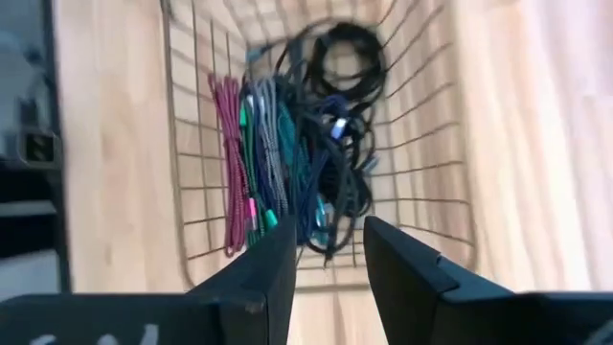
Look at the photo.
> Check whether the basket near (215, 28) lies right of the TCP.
No
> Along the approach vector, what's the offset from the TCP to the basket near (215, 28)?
32.8 centimetres
